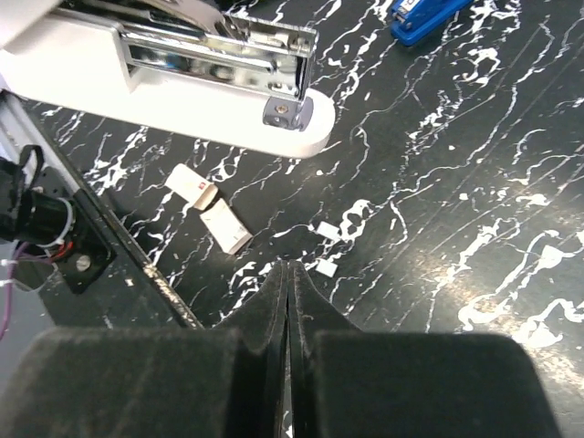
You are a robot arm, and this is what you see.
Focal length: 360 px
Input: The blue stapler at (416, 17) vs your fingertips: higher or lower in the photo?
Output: higher
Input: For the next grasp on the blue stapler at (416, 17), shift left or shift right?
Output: right
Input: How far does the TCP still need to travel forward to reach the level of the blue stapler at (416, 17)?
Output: 0.300 m
